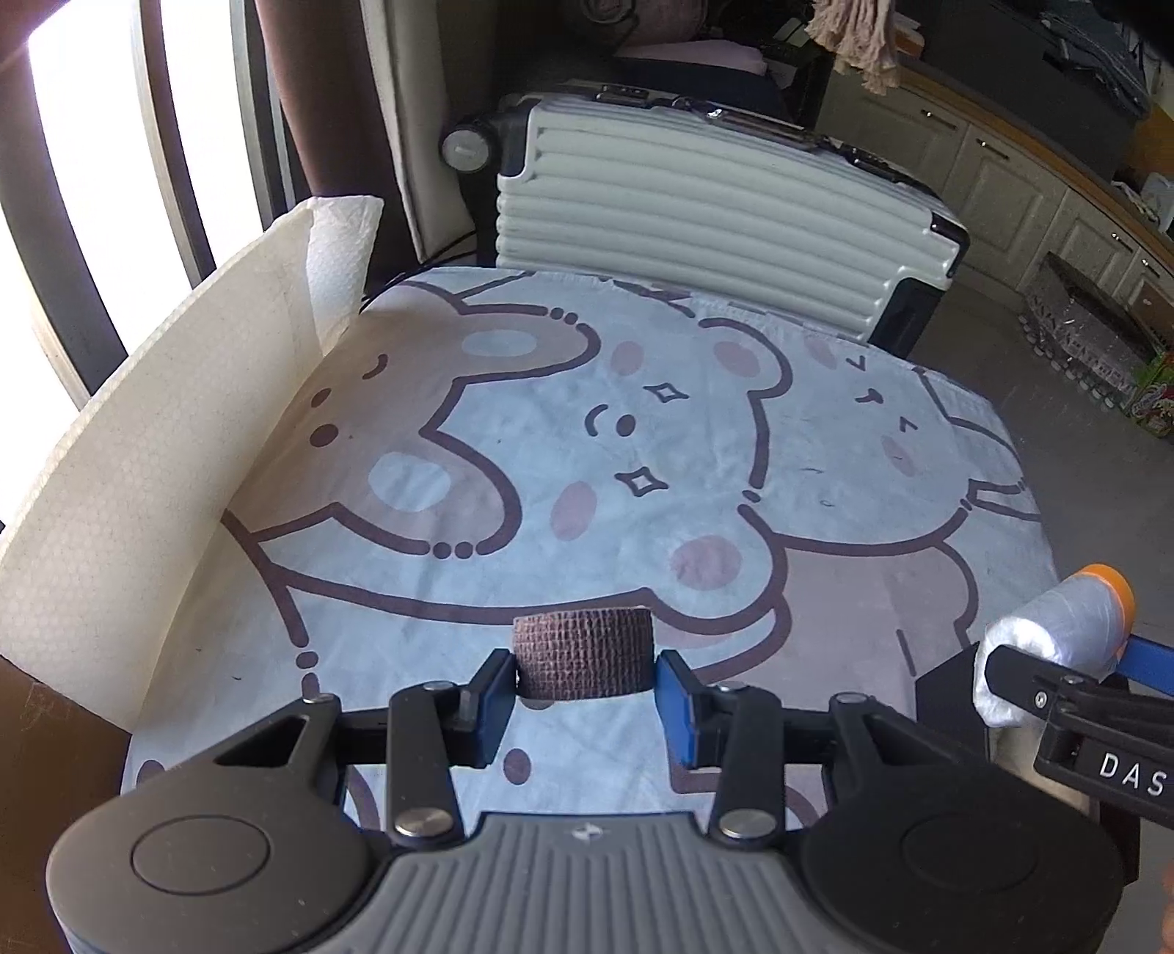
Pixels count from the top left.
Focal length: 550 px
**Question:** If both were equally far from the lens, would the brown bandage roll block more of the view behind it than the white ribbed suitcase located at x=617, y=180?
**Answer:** no

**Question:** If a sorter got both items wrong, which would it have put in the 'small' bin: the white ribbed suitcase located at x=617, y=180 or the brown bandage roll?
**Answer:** the white ribbed suitcase

